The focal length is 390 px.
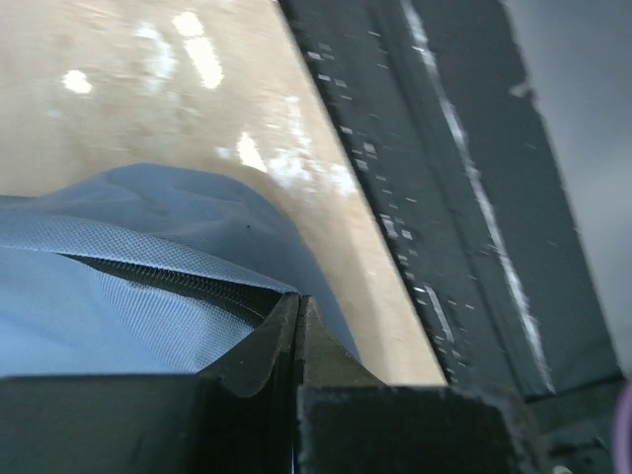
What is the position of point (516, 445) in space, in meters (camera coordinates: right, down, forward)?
(0.016, 0.017, 0.031)

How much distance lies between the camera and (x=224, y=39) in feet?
0.774

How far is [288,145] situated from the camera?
24.9cm

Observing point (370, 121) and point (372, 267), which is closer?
point (370, 121)

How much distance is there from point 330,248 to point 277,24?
14.4 centimetres

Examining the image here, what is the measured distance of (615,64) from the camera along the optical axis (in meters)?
0.221

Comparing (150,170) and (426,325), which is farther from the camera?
(426,325)

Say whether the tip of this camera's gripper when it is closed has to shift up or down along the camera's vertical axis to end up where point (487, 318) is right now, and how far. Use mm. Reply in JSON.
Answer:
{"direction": "down", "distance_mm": 30}

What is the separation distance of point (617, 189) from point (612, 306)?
79 millimetres

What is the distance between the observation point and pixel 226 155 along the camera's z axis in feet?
0.829

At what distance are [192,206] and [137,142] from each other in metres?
0.072

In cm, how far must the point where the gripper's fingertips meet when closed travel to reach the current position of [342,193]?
12.2

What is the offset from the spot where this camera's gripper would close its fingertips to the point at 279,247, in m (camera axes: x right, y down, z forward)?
(-0.017, -0.020, 0.084)

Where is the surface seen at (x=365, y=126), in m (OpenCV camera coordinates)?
(0.027, -0.071, 0.241)

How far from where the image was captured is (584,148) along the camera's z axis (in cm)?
23.3

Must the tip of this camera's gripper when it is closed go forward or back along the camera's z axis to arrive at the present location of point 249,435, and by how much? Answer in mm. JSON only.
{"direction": "back", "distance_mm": 96}

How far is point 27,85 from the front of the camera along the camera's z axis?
0.249 metres

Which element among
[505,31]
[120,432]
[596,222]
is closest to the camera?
[120,432]

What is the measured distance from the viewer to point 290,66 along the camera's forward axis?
23.8cm

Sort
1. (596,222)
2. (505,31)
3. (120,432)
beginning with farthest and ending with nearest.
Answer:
(596,222) → (505,31) → (120,432)

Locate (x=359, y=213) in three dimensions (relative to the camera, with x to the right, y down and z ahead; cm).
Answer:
(2.5, -1.8, 25.7)

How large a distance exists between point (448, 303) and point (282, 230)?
0.125 metres

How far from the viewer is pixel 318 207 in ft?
0.846

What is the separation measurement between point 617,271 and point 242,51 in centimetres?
27.9

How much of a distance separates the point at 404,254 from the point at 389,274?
0.017 m

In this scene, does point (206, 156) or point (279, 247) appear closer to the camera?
point (279, 247)

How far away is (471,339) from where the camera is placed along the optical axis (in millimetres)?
271
